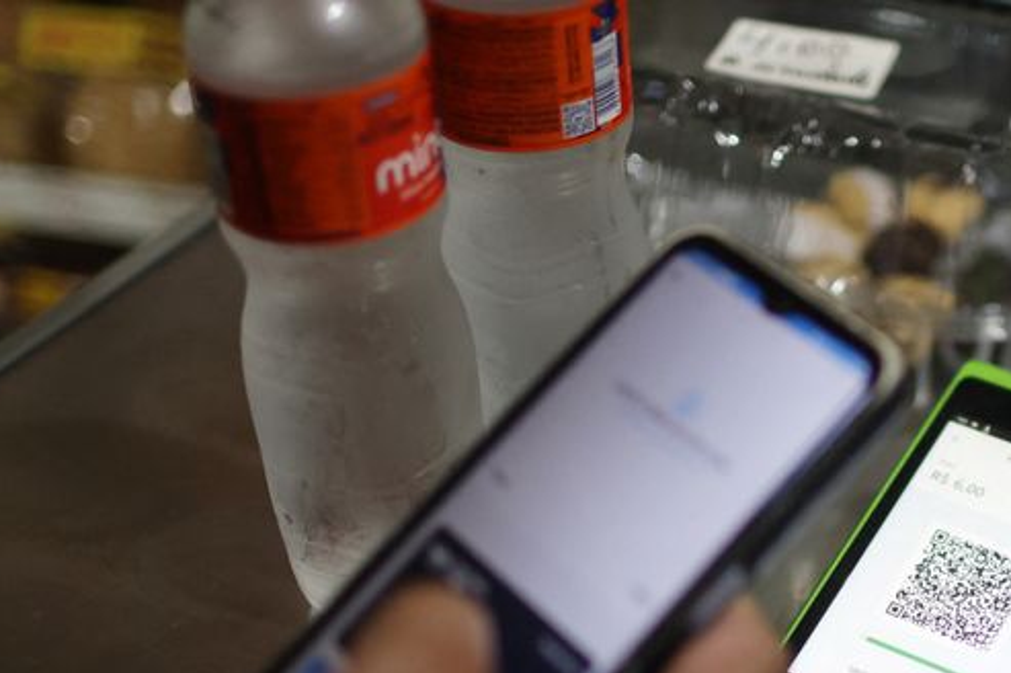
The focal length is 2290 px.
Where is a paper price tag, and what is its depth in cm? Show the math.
Pixel: (804, 58)
Edges: (714, 48), (891, 66)
Apparent size = sqrt((891 - 714)^2 + (66 - 48)^2) = 178 px
Actual size ≈ 5.7 cm
Depth = focal length * actual size / apparent size = 2290 * 5.7 / 178 = 73.3 cm
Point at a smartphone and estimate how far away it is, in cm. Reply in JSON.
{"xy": [622, 487], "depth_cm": 47.9}
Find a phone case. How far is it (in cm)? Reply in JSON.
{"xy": [729, 557], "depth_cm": 46.7}
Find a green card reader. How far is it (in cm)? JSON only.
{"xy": [950, 657], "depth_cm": 55.9}
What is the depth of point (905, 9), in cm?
75.7
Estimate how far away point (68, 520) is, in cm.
63.7
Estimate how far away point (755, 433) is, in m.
0.478
